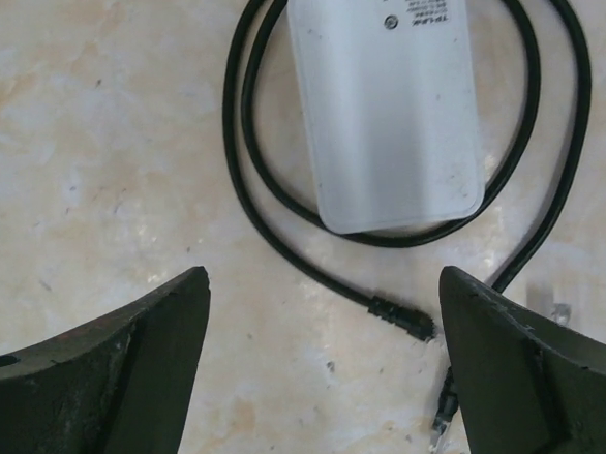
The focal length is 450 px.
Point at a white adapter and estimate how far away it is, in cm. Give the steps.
Position in the image: (384, 95)
Endpoints: (302, 107), (474, 86)
Size in the image = √((474 - 302)² + (107 - 86)²) = 173 px
Actual size ≈ 7.0 cm
Distance from the camera = focal length · actual size / size in the image = 450 · 7.0 / 173 = 18.2 cm
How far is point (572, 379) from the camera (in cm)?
6.8
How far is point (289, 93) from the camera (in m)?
0.206
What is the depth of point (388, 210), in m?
0.190
